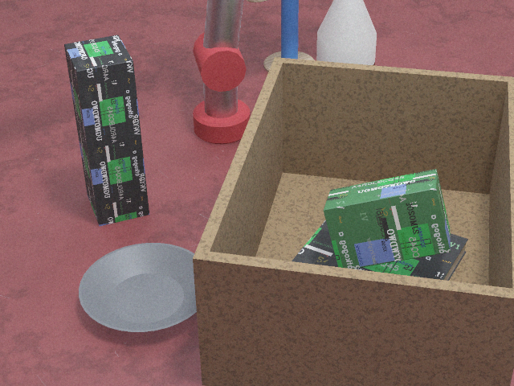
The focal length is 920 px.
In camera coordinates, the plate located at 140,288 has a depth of 41.8 in.
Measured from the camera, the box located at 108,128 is 42.9 in away.
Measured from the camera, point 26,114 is 54.7 in away.
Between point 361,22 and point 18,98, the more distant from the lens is point 18,98.
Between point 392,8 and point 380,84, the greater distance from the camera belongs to point 392,8.
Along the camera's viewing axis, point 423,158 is 46.8 in out.
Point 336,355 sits 34.7 in from the camera.
